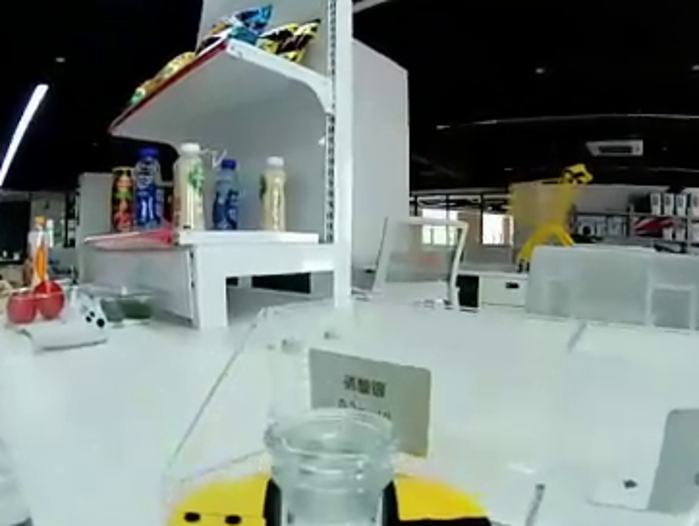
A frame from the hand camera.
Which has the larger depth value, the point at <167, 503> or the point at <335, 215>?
point at <335, 215>
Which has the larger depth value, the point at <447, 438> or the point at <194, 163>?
point at <194, 163>
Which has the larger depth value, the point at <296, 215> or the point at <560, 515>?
point at <296, 215>
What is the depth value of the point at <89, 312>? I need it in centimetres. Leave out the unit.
52.6
